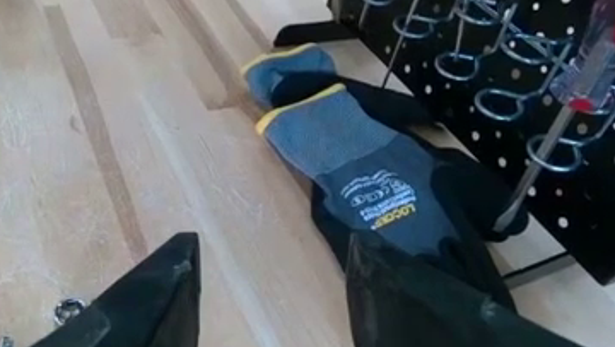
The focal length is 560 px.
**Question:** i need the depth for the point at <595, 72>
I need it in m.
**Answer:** The camera is 0.258 m from the point at <595, 72>.

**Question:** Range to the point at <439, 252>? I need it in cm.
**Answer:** The point at <439, 252> sits about 32.8 cm away.

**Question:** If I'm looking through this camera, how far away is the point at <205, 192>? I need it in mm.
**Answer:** It's 338 mm away.

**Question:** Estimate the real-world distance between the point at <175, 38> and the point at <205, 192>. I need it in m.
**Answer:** Approximately 0.171 m.

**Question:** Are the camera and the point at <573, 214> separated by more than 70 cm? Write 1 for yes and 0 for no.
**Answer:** 0

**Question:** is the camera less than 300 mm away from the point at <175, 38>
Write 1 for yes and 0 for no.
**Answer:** 0

